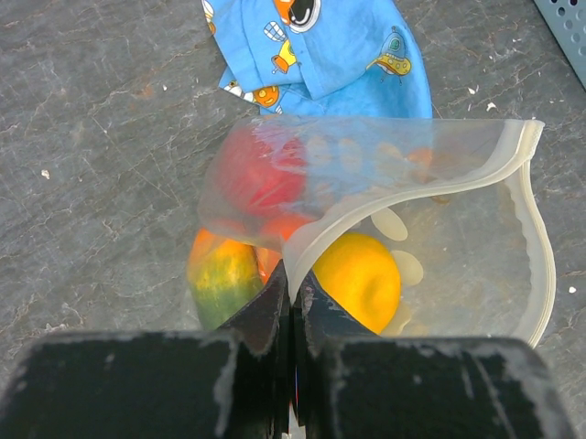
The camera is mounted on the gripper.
> Depth reading at the point at 12,268?
A. 34.1 centimeters
B. 65.7 centimeters
A
> Is the point at 81,252 nearer the camera than the point at 417,383, or is it the reverse?
A. the point at 81,252
B. the point at 417,383
B
> What depth does the camera see the point at 289,48 at?
A. 33.2 centimeters
B. 46.8 centimeters
A
> i need the depth for the point at 233,107
A. 71.5 centimeters
B. 35.5 centimeters
B
> Compute the depth of the point at 18,155 in camera coordinates.
A. 19.5 centimeters
B. 10.9 centimeters
C. 34.7 centimeters
C
> If I'm looking through this camera, how far away is the point at 237,80?
A. 17.4 centimeters
B. 34.3 centimeters
C. 67.5 centimeters
B
